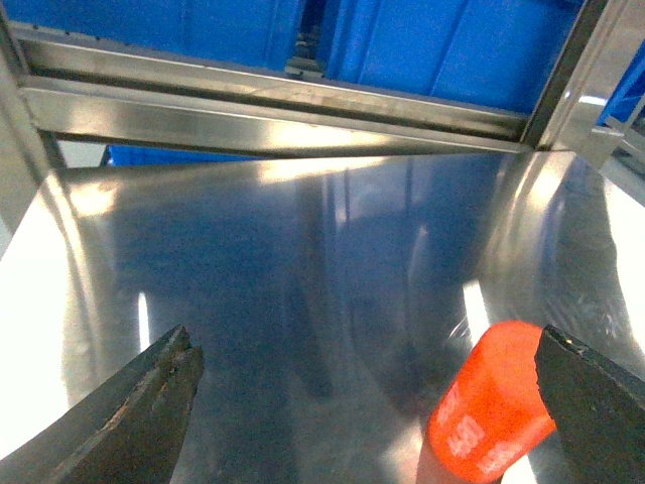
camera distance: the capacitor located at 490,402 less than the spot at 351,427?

Yes

